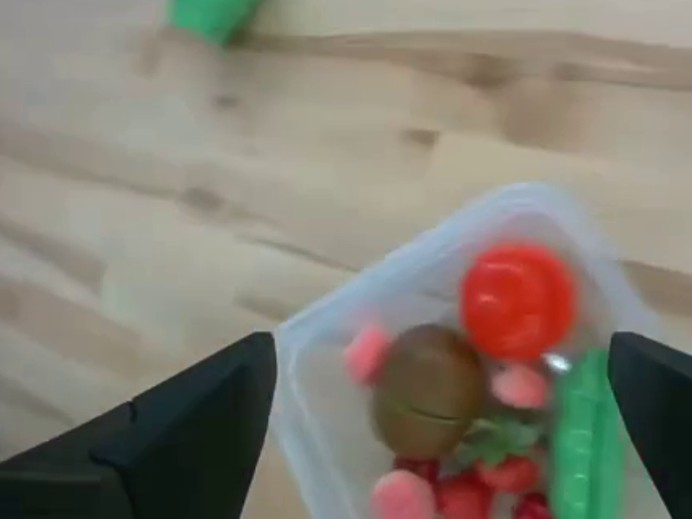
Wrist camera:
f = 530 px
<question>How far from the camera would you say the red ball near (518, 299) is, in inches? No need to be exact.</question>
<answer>Close to 9 inches.</answer>
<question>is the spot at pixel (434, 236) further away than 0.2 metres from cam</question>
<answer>yep</answer>
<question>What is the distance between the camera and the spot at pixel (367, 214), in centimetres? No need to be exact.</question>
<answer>31 centimetres from the camera.</answer>
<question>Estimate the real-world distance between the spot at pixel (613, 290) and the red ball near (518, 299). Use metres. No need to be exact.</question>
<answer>It's about 0.06 metres.</answer>
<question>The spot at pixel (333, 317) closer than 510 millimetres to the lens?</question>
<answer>yep</answer>
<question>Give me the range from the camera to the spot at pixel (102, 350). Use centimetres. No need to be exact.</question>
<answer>42 centimetres.</answer>
